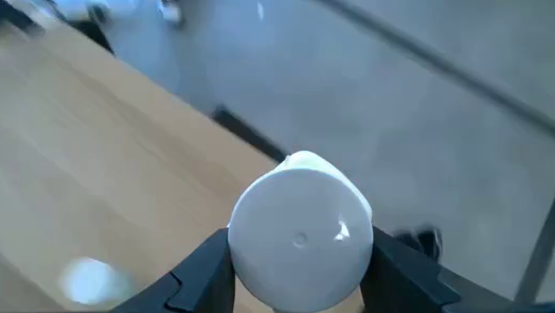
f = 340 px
What is the depth value of the white cap at (301,228)?
~0.09m
Width of the white cap at (301,228) please.
~0.04m
